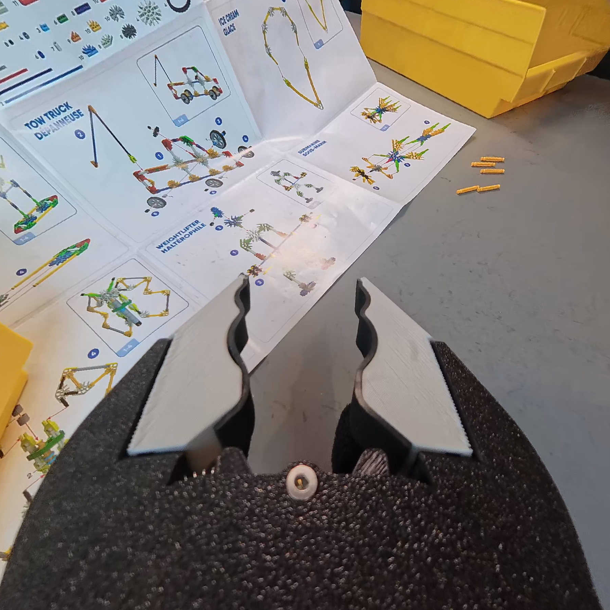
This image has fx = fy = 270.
Pixel (150, 94) or pixel (578, 451): which one is nearer the camera? Should be pixel (578, 451).
Estimate the distance that separates the grey table @ (493, 300) and the yellow bin @ (457, 42). They're about 34.7 cm apart.
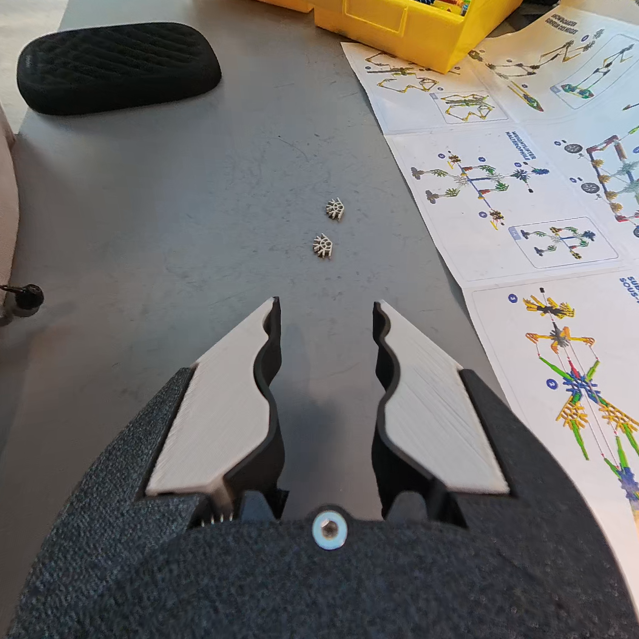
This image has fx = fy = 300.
Pixel (128, 6) or the printed instruction sheet @ (516, 247): which one is nearer the camera? Should be the printed instruction sheet @ (516, 247).
Estimate the distance that separates the grey table @ (202, 208) and the printed instruction sheet @ (516, 247). They're about 24.5 cm apart.
